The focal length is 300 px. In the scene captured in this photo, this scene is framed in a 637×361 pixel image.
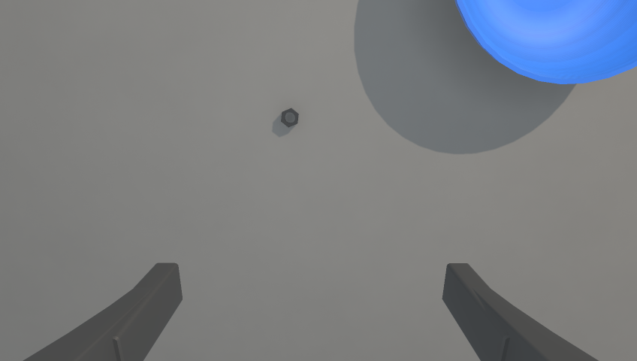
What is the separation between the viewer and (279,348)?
30.1 centimetres

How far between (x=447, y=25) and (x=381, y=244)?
0.182 metres

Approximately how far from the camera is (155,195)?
0.259m

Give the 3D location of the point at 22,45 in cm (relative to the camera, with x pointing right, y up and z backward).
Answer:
(-22.1, 10.1, -22.7)

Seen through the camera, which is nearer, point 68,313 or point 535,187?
point 535,187

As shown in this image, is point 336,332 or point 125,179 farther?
point 336,332

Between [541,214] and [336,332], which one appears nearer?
[541,214]

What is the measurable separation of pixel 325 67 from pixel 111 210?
0.217 meters

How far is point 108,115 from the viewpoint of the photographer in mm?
241

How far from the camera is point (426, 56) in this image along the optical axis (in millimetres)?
231

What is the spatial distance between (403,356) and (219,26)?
339 millimetres

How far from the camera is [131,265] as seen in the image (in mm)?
276

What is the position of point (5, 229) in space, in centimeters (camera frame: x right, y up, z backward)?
(-27.3, -4.2, -26.6)

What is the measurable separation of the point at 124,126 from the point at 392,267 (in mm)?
257

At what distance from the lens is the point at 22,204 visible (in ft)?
0.853

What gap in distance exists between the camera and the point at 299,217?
265 millimetres

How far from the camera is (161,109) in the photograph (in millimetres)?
240

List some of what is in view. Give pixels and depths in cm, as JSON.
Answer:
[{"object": "nut", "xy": [285, 122], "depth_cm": 23.7}]
